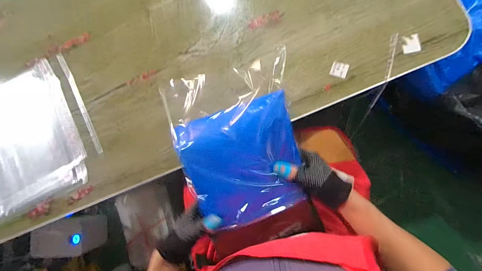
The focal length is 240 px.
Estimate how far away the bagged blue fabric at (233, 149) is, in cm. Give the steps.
Edge pixels: (224, 70), (261, 219)
Real size ~ 25.4 cm
Apparent size = sqrt((261 - 224)**2 + (219 - 70)**2) = 154 px
Depth = focal length * real size / apparent size = 240 * 25.4 / 154 = 39.6 cm
